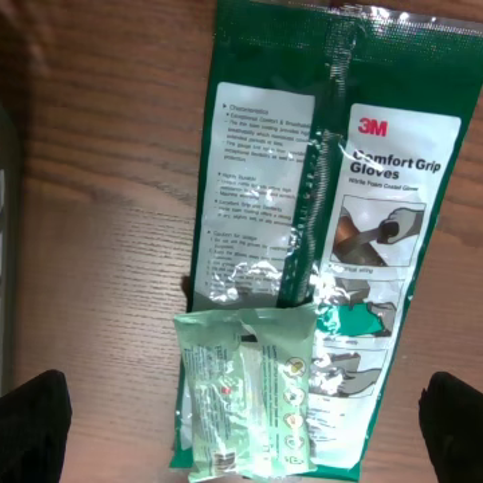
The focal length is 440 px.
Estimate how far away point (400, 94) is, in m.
0.224
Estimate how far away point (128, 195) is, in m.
0.250
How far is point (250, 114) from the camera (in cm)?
22.7
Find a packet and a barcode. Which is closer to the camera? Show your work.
Packet: pixel (246, 346), depth ≈ 25.0 cm
Barcode: pixel (222, 460), depth ≈ 27.6 cm
Compare the depths: 25.0 < 27.6
Closer: packet
